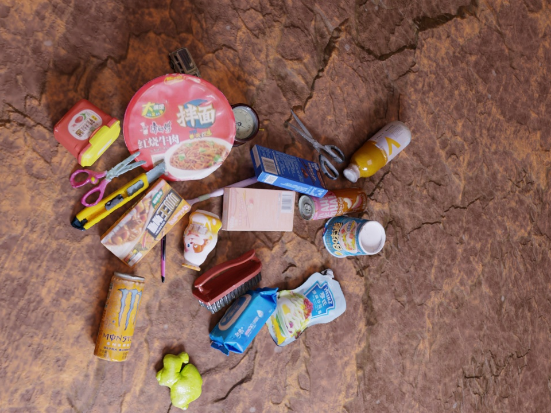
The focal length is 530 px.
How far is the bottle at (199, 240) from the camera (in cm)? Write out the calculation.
Endpoints: (208, 211), (190, 268)
Actual size ≈ 11.1 cm
Size in the image = sqrt((208 - 190)^2 + (268 - 211)^2) = 60 px
Distance = focal length * actual size / size in the image = 530 * 11.1 / 60 = 98.0 cm
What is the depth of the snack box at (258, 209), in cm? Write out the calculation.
Endpoints: (222, 208), (293, 211)
Actual size ≈ 14.2 cm
Size in the image = sqrt((293 - 222)^2 + (211 - 208)^2) = 71 px
Distance = focal length * actual size / size in the image = 530 * 14.2 / 71 = 106.0 cm
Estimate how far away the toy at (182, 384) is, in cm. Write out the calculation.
Endpoints: (164, 355), (193, 400)
Actual size ≈ 10.0 cm
Size in the image = sqrt((193 - 164)^2 + (400 - 355)^2) = 54 px
Distance = focal length * actual size / size in the image = 530 * 10.0 / 54 = 98.1 cm
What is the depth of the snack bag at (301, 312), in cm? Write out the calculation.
Endpoints: (267, 325), (340, 287)
Actual size ≈ 17.5 cm
Size in the image = sqrt((340 - 267)^2 + (325 - 287)^2) = 82 px
Distance = focal length * actual size / size in the image = 530 * 17.5 / 82 = 113.1 cm
